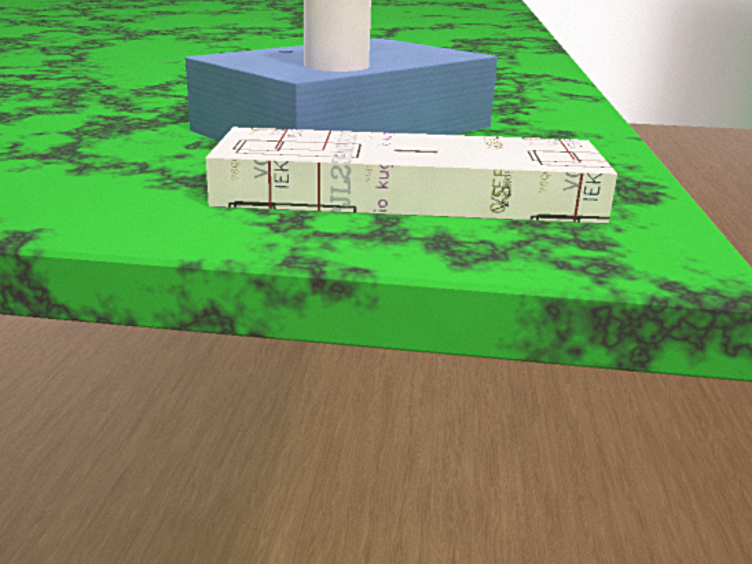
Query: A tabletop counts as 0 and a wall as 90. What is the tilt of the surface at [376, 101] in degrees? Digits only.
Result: 90
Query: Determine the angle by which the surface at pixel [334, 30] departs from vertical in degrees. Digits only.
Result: 0
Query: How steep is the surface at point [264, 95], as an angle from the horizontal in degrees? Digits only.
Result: 90
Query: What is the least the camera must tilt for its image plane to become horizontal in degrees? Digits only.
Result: 65
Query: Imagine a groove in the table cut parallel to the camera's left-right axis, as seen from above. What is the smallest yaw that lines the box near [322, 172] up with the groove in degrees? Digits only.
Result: 2
